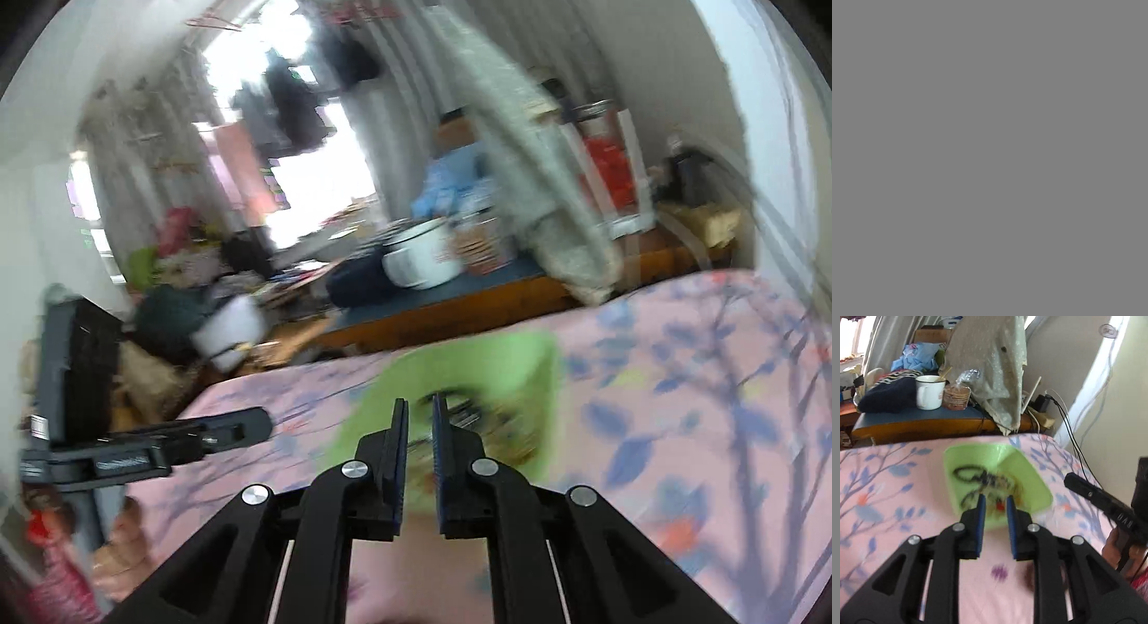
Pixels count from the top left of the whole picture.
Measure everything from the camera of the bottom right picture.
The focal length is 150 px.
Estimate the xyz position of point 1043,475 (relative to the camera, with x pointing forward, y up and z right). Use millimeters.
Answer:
(372, -13, 129)

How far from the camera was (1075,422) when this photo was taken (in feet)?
1.76

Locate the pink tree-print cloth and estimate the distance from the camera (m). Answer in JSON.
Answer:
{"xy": [874, 496], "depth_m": 0.191}

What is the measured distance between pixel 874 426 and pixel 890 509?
0.734 ft

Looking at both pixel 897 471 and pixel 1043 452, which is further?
pixel 1043 452

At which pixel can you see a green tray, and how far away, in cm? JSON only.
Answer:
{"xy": [1036, 479], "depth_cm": 28.3}

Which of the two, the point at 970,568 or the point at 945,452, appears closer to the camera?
the point at 970,568

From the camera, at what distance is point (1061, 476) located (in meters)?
0.39

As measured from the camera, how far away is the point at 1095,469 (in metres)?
0.52

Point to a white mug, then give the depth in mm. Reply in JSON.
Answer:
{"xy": [929, 392], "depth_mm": 311}

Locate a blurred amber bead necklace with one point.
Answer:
[1018, 491]

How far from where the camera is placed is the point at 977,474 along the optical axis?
30.1cm

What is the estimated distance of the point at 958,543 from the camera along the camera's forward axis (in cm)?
7.0

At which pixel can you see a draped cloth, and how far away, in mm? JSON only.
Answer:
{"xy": [1000, 375], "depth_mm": 346}

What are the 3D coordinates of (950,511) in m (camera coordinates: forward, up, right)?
(0.229, -0.069, -0.073)

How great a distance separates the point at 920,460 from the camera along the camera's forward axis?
0.29 meters

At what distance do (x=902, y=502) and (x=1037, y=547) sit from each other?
0.23 meters

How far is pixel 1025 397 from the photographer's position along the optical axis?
19.49 inches

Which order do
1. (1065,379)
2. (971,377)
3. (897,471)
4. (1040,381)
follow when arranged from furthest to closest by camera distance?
(1040,381) > (1065,379) > (971,377) > (897,471)

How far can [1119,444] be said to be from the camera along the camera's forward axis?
1.356 ft

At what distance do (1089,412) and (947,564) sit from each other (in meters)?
0.69

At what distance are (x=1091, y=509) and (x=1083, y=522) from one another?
66 mm
